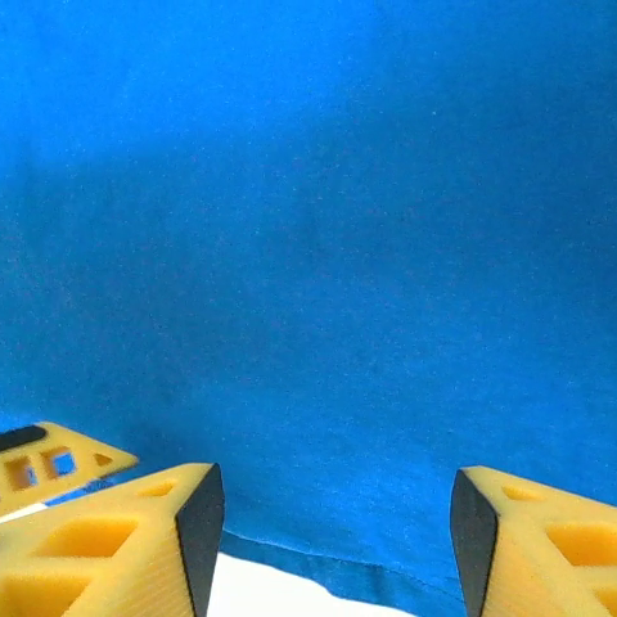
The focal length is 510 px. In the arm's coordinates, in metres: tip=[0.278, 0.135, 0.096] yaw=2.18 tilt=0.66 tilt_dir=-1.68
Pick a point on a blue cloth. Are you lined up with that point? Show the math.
Blue cloth: at (307, 219)
Spot straight below the gripper: (462, 401)
Offset right in the image ≈ -0.059 m
Offset up in the image ≈ 0.063 m
Image right, in the arm's axes = (cos(yaw), sin(yaw)) = (cos(2.18), sin(2.18)) = (-0.572, 0.820)
Image up, in the arm's axes = (-sin(yaw), cos(yaw)) = (-0.820, -0.572)
Move = offset right × image right + offset up × image up = -0.059 × (-0.572, 0.820) + 0.063 × (-0.820, -0.572) = (-0.018, -0.084) m
Target = tip + move = (0.278, 0.135) + (-0.018, -0.084) = (0.260, 0.051) m
Length of the move = √((-0.018)² + (-0.084)²) = 0.086 m
Lined up (within 0.02 m)? 0.086 ≥ 0.02, so no
